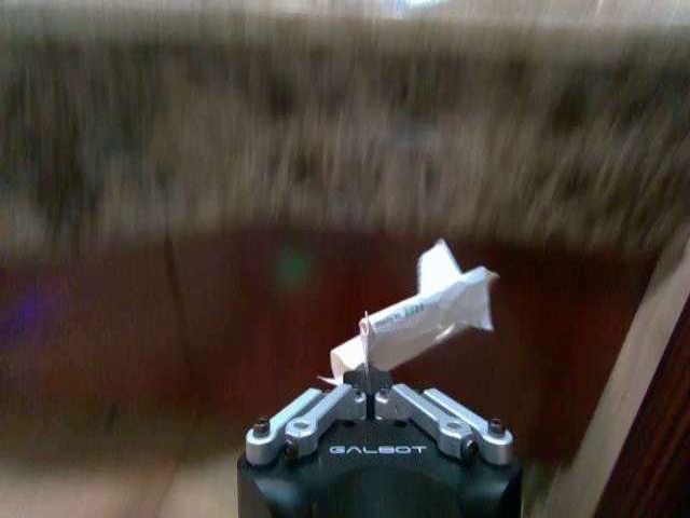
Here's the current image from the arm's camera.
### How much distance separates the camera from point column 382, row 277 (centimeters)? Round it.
about 58 cm

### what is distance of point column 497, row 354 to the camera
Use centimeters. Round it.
about 59 cm

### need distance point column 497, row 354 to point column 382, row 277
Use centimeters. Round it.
about 22 cm

